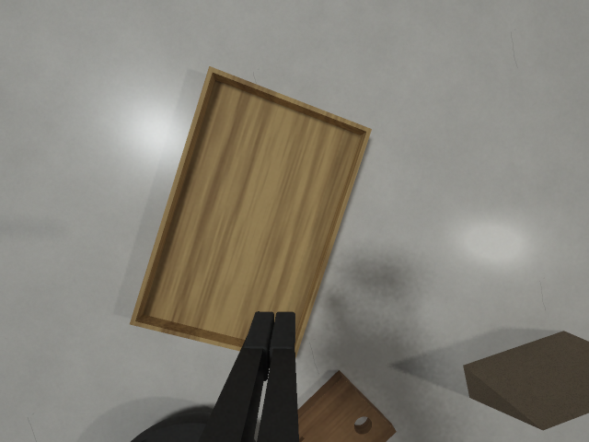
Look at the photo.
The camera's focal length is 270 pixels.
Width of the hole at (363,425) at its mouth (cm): 1.8
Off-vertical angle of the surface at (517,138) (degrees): 90
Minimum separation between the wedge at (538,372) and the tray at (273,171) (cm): 17.5
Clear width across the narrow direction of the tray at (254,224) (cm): 13.2
